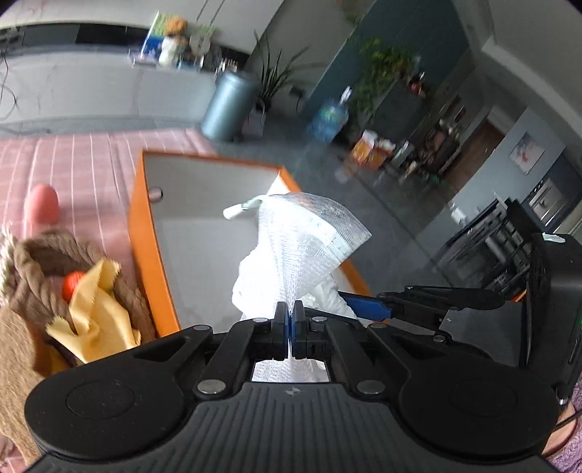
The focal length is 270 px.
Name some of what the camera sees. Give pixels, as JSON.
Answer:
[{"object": "white mesh sheet", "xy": [309, 240]}]

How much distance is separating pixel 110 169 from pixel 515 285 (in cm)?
311.9

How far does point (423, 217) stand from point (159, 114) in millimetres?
2426

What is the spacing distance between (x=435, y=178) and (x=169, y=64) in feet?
15.496

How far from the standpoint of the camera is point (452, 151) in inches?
165.79

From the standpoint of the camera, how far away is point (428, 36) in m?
2.005

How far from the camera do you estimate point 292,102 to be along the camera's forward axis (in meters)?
2.067

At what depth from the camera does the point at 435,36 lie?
6.709ft

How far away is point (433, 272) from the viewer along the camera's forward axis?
1718mm

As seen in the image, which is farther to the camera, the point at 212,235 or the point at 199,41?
the point at 199,41

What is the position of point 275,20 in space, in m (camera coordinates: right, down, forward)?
(-0.106, -1.476, 1.358)

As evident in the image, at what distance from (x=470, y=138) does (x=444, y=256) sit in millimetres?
3671

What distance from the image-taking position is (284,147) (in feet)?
6.002

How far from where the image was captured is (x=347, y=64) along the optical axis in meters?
1.960

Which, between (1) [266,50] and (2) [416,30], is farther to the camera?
(2) [416,30]

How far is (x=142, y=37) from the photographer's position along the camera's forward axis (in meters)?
1.022

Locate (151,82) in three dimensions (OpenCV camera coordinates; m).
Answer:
(-0.722, -0.824, 1.084)
